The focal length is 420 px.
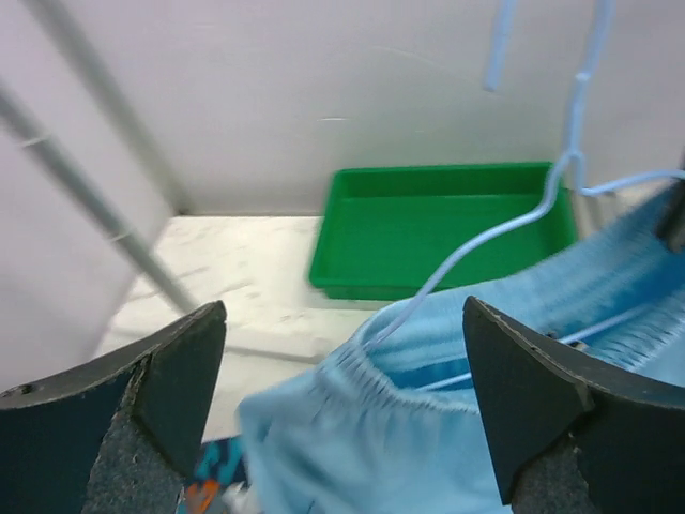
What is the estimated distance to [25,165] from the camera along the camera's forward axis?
1.869 ft

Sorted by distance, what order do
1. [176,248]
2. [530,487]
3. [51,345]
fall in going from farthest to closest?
1. [176,248]
2. [51,345]
3. [530,487]

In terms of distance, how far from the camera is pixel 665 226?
8.68 inches

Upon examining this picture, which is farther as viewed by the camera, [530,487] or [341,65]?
[341,65]

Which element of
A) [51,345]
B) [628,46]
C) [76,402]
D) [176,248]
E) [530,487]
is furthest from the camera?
[176,248]

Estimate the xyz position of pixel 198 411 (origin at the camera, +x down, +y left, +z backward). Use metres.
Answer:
(0.045, 0.044, -0.122)

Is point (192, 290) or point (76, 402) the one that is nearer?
point (76, 402)

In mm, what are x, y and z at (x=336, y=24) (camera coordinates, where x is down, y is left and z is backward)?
(-311, 16, -553)

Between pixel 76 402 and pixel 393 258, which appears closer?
pixel 76 402

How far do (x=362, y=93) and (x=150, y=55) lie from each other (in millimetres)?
326

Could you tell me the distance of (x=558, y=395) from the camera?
0.08 metres

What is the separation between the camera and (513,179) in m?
0.69

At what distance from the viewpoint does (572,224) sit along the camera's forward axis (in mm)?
582

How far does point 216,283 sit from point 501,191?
1.672ft

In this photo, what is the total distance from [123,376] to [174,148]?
774 mm

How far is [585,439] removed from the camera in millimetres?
72

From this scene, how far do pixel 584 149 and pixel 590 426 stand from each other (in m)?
0.69

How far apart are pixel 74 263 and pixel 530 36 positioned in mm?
726

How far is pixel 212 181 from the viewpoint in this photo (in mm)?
824

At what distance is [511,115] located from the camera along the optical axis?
618mm

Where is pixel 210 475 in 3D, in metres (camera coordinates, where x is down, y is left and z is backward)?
(0.246, 0.157, -0.471)

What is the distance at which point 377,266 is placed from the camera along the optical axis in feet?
2.21

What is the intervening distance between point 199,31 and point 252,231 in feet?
1.10
